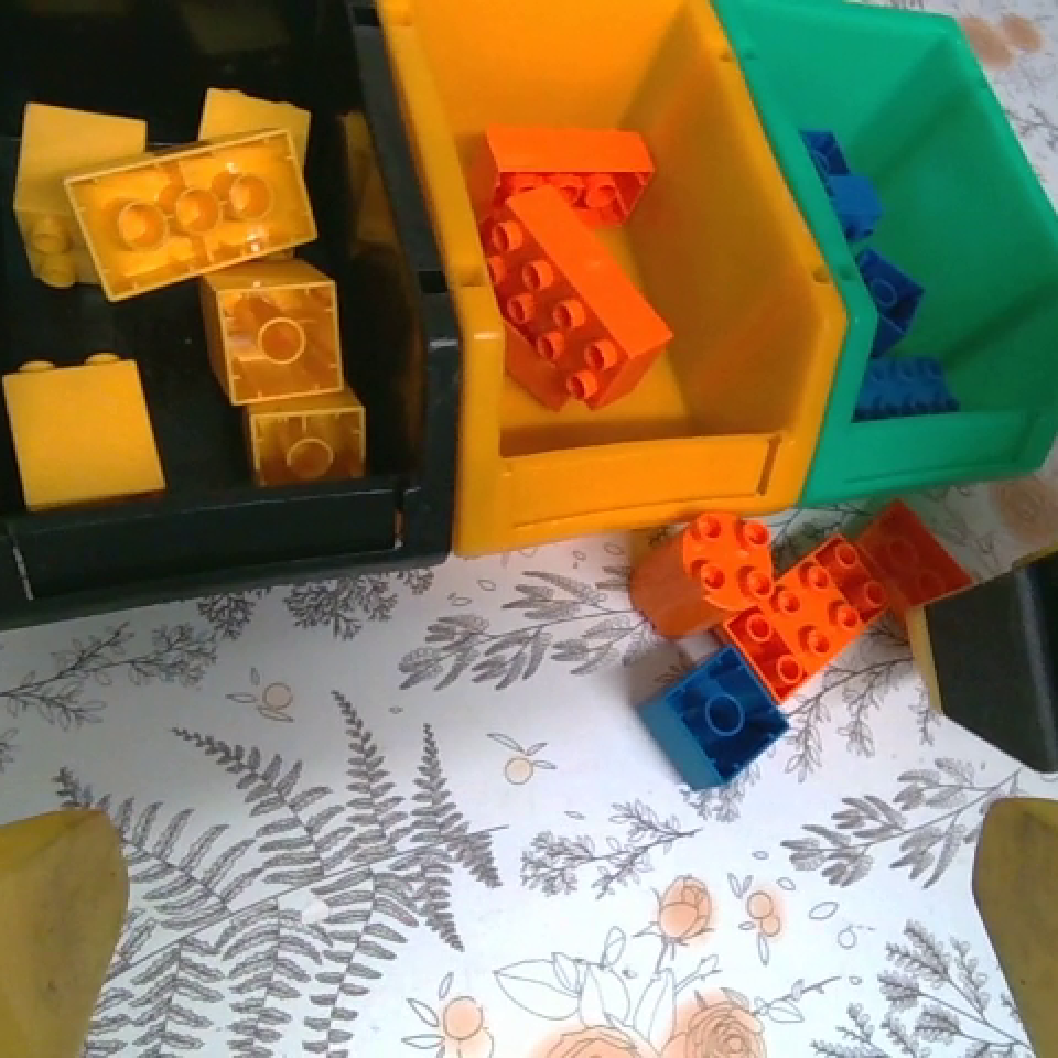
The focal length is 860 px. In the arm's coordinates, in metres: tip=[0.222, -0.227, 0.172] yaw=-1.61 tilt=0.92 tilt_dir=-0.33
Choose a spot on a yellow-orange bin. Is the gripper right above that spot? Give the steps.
Yellow-orange bin: at (463, 49)
Going straight down, the gripper lands at: (344, 884)
Error right in the picture ≈ 0.010 m
Error up in the picture ≈ 0.254 m
Picture right, in the arm's axes = (cos(yaw), sin(yaw)) = (cos(-1.61), sin(-1.61)) = (-0.039, -0.999)
Picture up, in the arm's axes = (-sin(yaw), cos(yaw)) = (0.999, -0.039)
Move = error right × picture right + error up × picture up = 0.010 × (-0.039, -0.999) + 0.254 × (0.999, -0.039) = (0.253, -0.020) m
Goal = tip + move = (0.222, -0.227) + (0.253, -0.020) = (0.475, -0.247) m
Length of the move = √(0.253² + (-0.020)²) = 0.254 m
Lined up (within 0.02 m)? 0.254 ≥ 0.02, so no
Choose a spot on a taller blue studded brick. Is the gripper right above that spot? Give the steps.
Taller blue studded brick: at (713, 721)
Going straight down, the gripper lands at: (344, 884)
Error right in the picture ≈ 0.108 m
Error up in the picture ≈ 0.047 m
Picture right, in the arm's axes = (cos(yaw), sin(yaw)) = (cos(-1.61), sin(-1.61)) = (-0.039, -0.999)
Picture up, in the arm's axes = (-sin(yaw), cos(yaw)) = (0.999, -0.039)
Move = error right × picture right + error up × picture up = 0.108 × (-0.039, -0.999) + 0.047 × (0.999, -0.039) = (0.043, -0.110) m
Goal = tip + move = (0.222, -0.227) + (0.043, -0.110) = (0.265, -0.337) m
Length of the move = √(0.043² + (-0.110)²) = 0.118 m
Lined up (within 0.02 m)? 0.118 ≥ 0.02, so no
